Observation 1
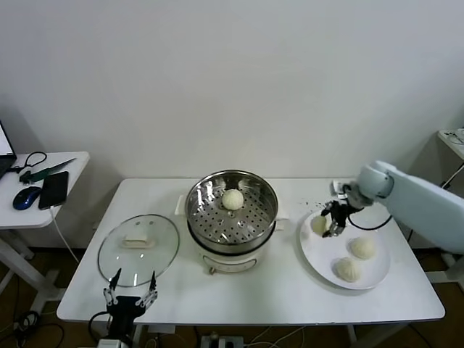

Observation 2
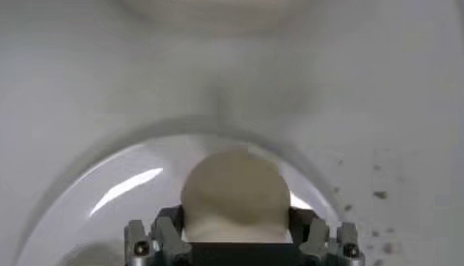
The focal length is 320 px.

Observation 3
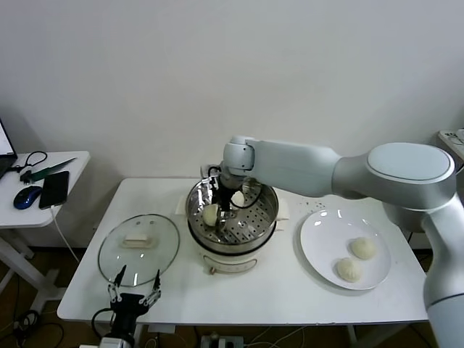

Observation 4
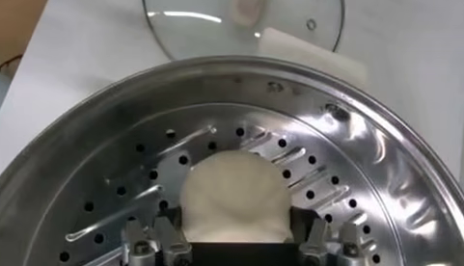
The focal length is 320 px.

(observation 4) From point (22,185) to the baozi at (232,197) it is 123mm.
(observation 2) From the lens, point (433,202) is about 374mm away.
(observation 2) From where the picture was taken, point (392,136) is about 380mm away.
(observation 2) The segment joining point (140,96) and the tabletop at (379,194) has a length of 288mm.
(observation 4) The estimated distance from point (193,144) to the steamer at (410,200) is 156mm.
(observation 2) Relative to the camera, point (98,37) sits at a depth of 339mm.
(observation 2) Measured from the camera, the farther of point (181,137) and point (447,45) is point (447,45).
